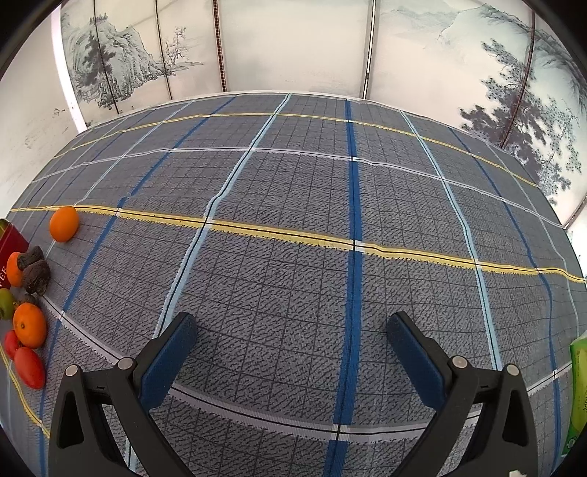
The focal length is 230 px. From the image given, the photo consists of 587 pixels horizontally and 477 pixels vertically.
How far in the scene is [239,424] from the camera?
80 millimetres

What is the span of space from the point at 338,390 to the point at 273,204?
12.9cm

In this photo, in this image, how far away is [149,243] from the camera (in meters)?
0.14

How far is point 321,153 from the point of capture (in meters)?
0.21

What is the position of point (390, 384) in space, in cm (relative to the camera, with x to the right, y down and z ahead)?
(4.9, 6.8, 9.0)

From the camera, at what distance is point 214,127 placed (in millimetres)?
259

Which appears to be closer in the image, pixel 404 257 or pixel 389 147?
pixel 404 257

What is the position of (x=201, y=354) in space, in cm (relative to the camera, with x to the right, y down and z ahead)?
(-4.7, 5.5, 10.1)

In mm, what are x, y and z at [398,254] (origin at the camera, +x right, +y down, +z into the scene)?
(70, 4, 137)

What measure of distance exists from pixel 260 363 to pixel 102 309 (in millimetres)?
116

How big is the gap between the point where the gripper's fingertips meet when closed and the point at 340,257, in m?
0.04

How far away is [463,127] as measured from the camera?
474 millimetres

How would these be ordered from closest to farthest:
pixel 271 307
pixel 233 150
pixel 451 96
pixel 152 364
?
pixel 152 364
pixel 271 307
pixel 233 150
pixel 451 96

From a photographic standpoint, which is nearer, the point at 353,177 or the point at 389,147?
the point at 353,177

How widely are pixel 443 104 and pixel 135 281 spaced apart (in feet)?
2.65

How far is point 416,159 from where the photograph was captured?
213 millimetres

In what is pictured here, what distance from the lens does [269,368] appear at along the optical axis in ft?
0.32

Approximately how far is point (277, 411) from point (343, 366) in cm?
3.9

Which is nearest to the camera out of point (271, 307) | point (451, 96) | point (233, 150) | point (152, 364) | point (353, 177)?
point (152, 364)

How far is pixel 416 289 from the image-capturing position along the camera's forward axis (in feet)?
0.40

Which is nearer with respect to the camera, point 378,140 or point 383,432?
point 383,432

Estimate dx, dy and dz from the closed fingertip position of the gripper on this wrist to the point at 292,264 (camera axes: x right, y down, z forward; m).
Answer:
(0.000, -0.027, 0.004)

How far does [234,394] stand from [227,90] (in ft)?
2.92

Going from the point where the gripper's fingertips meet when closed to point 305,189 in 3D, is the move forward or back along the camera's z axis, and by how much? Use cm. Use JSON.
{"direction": "forward", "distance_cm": 4.5}

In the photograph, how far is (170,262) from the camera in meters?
0.13

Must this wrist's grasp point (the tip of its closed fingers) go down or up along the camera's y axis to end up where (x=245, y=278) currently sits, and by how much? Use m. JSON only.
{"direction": "up", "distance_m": 0.019}
